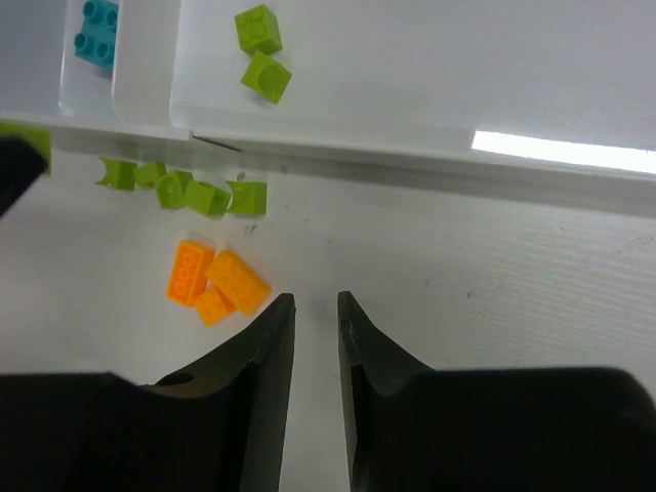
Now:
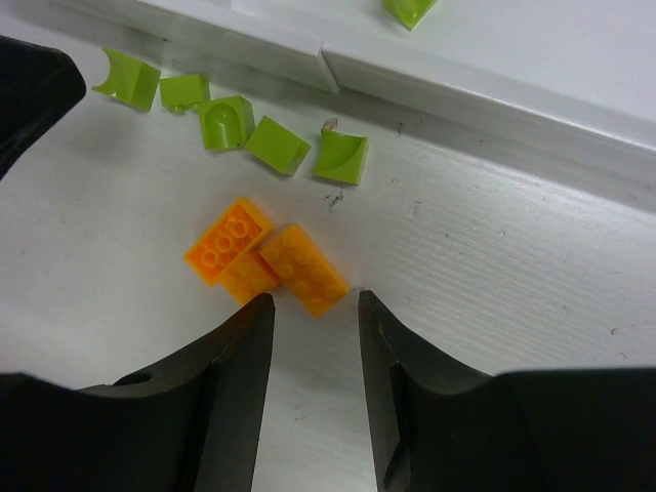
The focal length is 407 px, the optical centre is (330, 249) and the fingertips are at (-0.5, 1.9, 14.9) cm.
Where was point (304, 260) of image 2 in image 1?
[238, 276]
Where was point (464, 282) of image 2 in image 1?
[349, 273]
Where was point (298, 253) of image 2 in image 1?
[233, 272]
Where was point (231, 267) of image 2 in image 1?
[192, 289]
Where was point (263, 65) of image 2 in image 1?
[192, 147]
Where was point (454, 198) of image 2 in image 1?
[329, 212]
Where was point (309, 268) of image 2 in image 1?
[242, 281]
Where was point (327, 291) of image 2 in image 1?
[252, 295]
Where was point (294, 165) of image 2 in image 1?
[218, 209]
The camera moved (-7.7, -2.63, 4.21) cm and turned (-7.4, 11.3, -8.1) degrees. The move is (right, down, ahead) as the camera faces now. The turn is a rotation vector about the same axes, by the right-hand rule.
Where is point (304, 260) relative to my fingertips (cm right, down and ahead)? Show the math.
In image 1: (238, 276)
Lens distortion: small
With the camera's turn undone = (238, 276) rotated by (7.4, -11.3, 8.1) degrees = (149, 203)
Parallax in x = 149 - 304 = -155 px
Pixels from centre = 149 - 330 = -181 px
Depth = (focal length * move right - pixels from centre * move ahead) / parallax = (407 * (-7.7) - (-181) * 4.21) / (-155) = (-3133.9 - (-762.01)) / (-155) = -2371.89 / (-155) = 15.3 cm
Right of the camera = (x - centre x) * depth / focal length = (304 - 330) * 15.3 / 407 = -1.0 cm
Down from the camera = (y - centre y) * depth / focal length = (260 - 249) * 15.3 / 407 = 0.4 cm
From the fingertips = (right, down, depth) - fingertips = (-1.0, 0.4, 15.3) - (-0.5, 1.9, 14.9) = (-0.5, -1.5, 0.4) cm
Between the fingers? maybe
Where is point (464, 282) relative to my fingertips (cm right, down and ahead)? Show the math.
In image 1: (349, 273)
Lens distortion: small
With the camera's turn undone = (349, 273) rotated by (7.4, -11.3, 8.1) degrees = (269, 217)
Parallax in x = 269 - 464 = -195 px
Pixels from centre = 269 - 330 = -61 px
Depth = (focal length * move right - pixels from centre * move ahead) / parallax = (407 * (-7.7) - (-61) * 4.21) / (-195) = (-3133.9 - (-256.81)) / (-195) = -2877.09 / (-195) = 14.8 cm
Right of the camera = (x - centre x) * depth / focal length = (464 - 330) * 14.8 / 407 = 4.9 cm
Down from the camera = (y - centre y) * depth / focal length = (282 - 249) * 14.8 / 407 = 1.2 cm
From the fingertips = (right, down, depth) - fingertips = (4.9, 1.2, 14.8) - (-0.5, 1.9, 14.9) = (5.4, -0.7, -0.1) cm
Between the fingers? no
